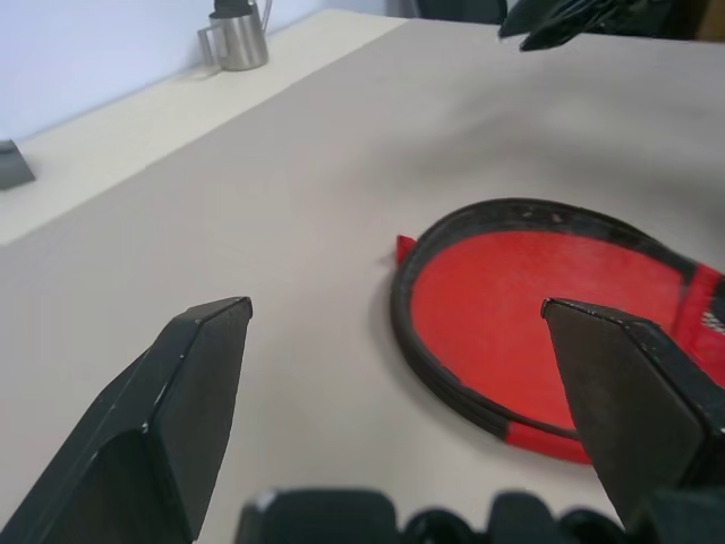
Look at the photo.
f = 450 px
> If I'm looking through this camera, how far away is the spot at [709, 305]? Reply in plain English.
The camera is separated from the spot at [709, 305] by 24.8 centimeters.
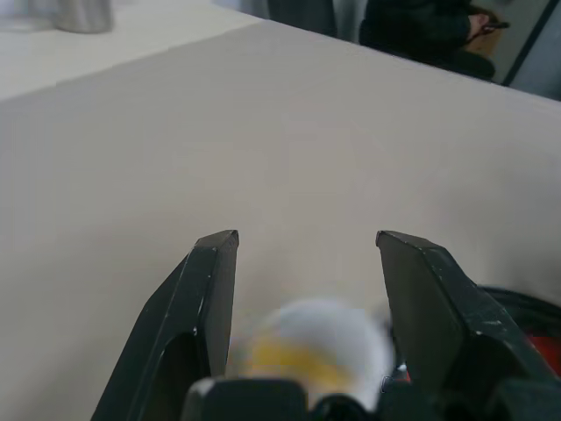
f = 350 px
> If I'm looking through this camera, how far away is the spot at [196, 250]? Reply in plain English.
The camera is separated from the spot at [196, 250] by 7.7 centimeters.
